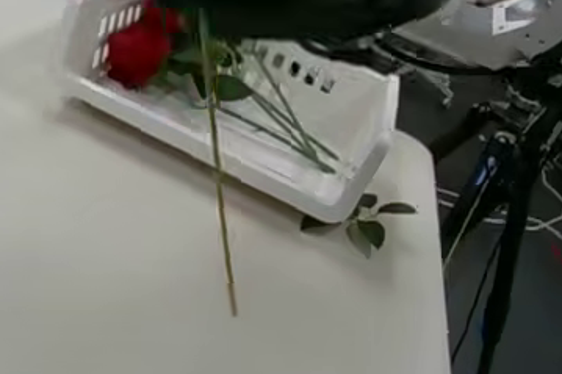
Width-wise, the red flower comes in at 3 inches.
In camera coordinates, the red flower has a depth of 29 inches.
